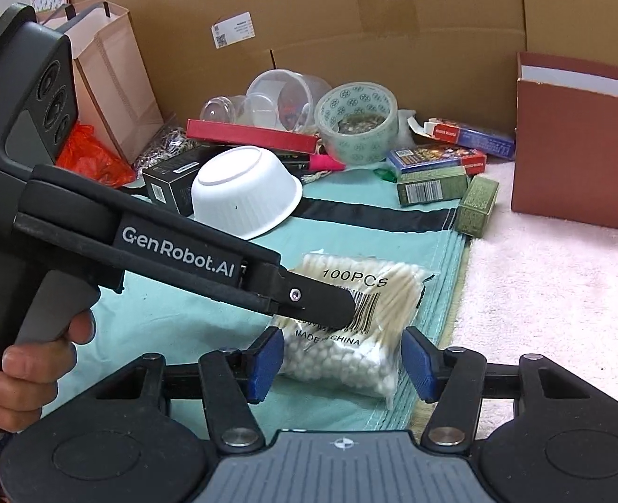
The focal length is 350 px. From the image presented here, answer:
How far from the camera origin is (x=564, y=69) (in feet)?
0.90

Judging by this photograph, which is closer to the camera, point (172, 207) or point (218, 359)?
point (218, 359)

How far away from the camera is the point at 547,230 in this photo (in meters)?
0.22

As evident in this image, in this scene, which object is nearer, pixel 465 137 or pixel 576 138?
pixel 576 138

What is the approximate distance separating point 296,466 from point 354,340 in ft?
0.33

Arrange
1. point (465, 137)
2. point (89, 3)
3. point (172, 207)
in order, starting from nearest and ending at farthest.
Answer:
point (465, 137) < point (172, 207) < point (89, 3)

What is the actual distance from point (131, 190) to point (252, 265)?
48.9cm

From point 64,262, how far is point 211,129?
10.51 inches

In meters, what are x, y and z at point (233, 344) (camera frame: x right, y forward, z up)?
(-0.047, 0.208, -0.056)

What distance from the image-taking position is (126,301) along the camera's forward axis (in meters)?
0.27

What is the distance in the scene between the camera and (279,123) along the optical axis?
410 mm

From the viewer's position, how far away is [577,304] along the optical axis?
162mm

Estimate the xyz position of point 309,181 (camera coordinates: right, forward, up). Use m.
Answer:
(0.000, 0.377, 0.076)

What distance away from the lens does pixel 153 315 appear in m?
0.24

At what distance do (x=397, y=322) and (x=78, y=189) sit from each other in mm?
129

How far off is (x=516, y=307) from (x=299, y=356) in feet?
0.41

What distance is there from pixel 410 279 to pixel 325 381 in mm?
66

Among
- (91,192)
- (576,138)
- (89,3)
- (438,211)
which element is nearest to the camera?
(91,192)

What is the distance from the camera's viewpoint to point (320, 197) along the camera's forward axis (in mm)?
348

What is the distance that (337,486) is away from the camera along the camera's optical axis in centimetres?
4.6

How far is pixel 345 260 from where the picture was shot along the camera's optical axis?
0.18 m

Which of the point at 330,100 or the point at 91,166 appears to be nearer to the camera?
the point at 330,100

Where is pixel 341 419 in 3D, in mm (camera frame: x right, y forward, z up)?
(14, 151, -78)
